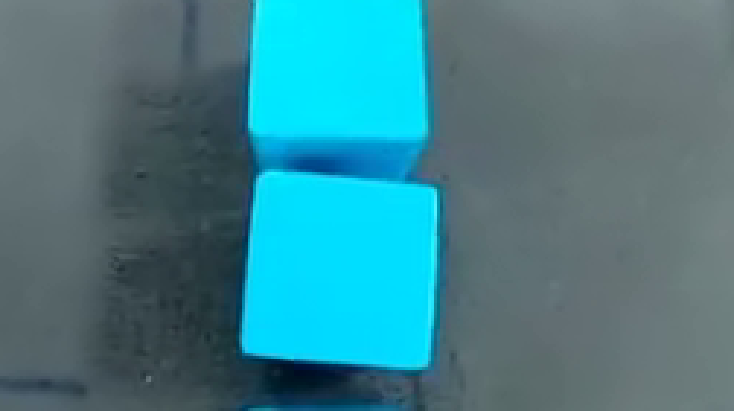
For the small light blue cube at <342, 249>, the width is 3.0 cm.
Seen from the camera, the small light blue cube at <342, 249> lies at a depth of 9.6 cm.
